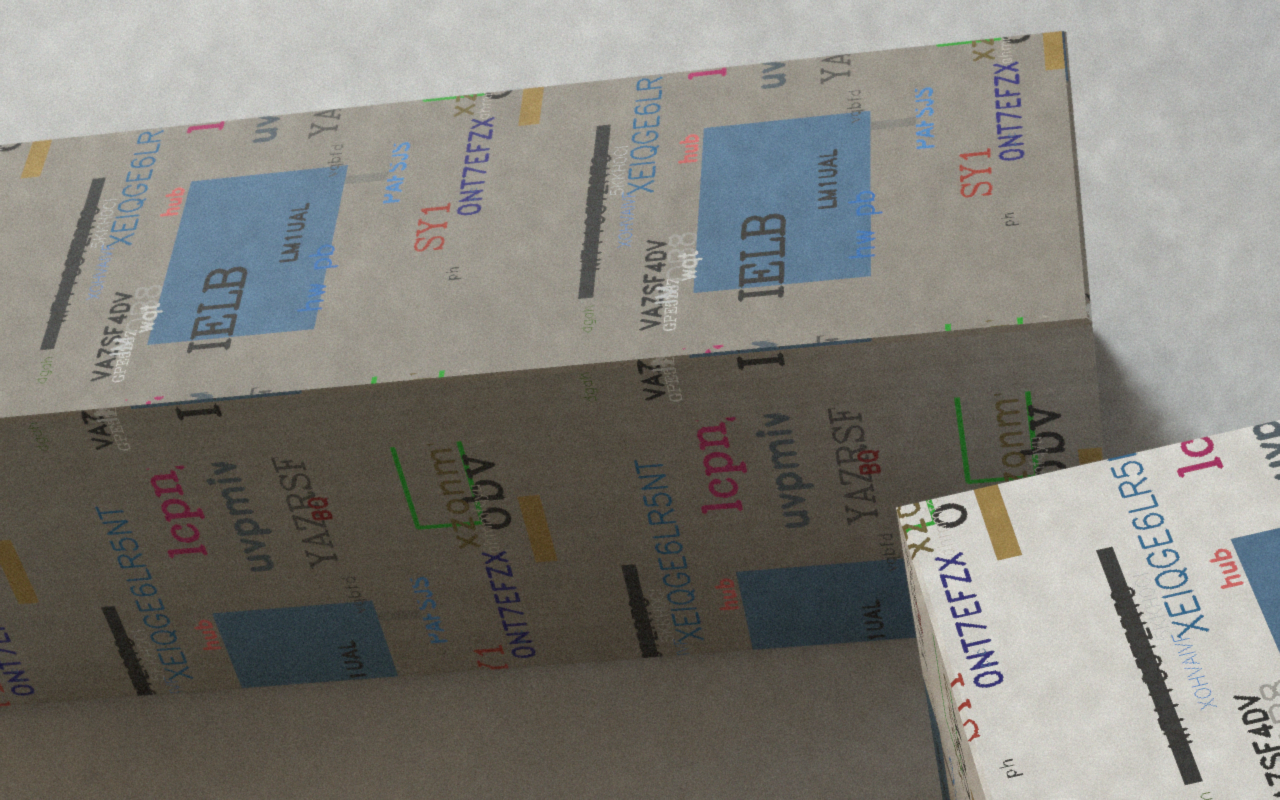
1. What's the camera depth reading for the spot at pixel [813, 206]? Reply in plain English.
From the look of it, the spot at pixel [813, 206] is 0.487 m from the camera.
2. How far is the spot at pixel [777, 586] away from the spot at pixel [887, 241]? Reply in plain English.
Going straight from the spot at pixel [777, 586] to the spot at pixel [887, 241] covers 0.066 m.
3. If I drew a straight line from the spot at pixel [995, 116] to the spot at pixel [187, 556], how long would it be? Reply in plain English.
The Euclidean distance from the spot at pixel [995, 116] to the spot at pixel [187, 556] measures 0.161 m.
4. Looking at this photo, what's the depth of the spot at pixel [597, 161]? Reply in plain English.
The estimated depth of the spot at pixel [597, 161] from the camera is 0.507 m.
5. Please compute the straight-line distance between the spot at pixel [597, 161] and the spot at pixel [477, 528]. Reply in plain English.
Measured in 3D, the distance from the spot at pixel [597, 161] to the spot at pixel [477, 528] is 0.069 m.
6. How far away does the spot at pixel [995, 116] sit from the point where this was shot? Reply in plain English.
From the lens, the spot at pixel [995, 116] is about 0.497 m away.
